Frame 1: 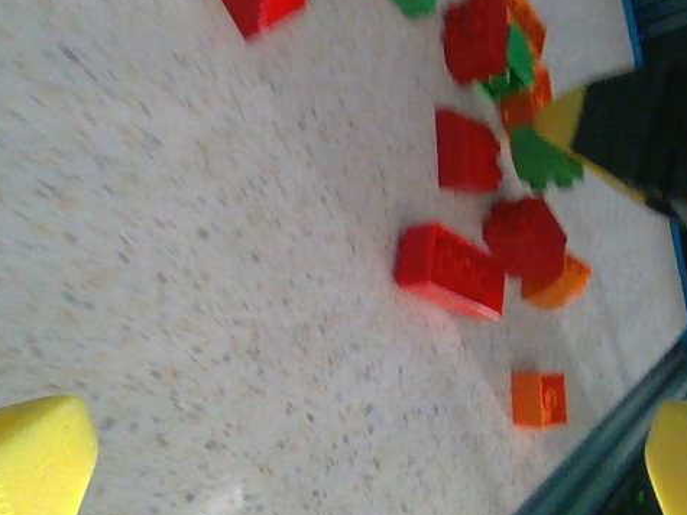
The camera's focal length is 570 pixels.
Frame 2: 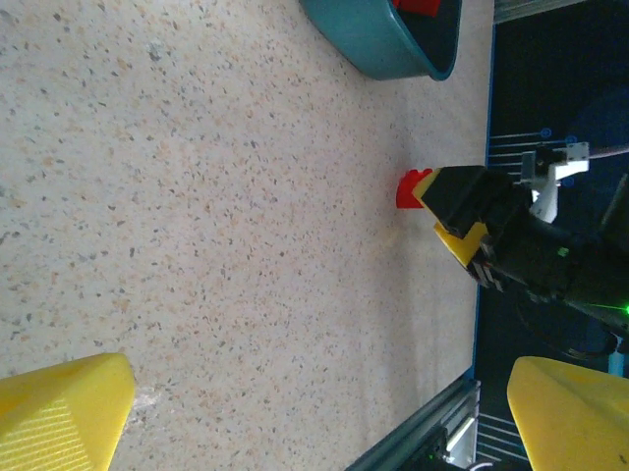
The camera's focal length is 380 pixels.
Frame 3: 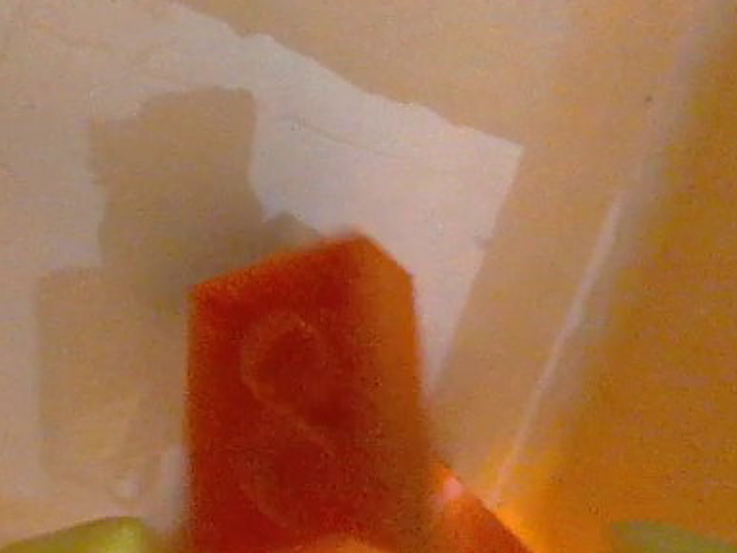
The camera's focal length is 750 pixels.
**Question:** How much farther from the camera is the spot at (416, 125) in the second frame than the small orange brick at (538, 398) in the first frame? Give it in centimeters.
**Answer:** 10.4cm.

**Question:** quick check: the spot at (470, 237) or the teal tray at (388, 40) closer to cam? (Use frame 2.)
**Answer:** The teal tray at (388, 40).

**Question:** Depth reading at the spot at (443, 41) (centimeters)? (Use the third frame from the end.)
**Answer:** About 32.9cm.

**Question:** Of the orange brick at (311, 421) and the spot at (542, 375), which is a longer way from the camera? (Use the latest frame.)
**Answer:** The spot at (542, 375).

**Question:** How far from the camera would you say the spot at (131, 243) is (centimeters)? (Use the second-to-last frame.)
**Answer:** About 17.3cm.

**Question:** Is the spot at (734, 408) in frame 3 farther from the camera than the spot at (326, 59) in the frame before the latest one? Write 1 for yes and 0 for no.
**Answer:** 0

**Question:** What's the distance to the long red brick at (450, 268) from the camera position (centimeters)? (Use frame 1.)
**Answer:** About 27.4cm.

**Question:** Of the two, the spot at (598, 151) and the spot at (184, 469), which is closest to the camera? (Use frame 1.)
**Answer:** The spot at (184, 469).

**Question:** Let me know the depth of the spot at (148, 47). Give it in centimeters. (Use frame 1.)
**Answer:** About 20.1cm.

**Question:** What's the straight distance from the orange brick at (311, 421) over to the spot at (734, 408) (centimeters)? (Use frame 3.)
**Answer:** About 7.6cm.

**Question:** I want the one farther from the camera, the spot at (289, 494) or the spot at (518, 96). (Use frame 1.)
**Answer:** The spot at (518, 96).

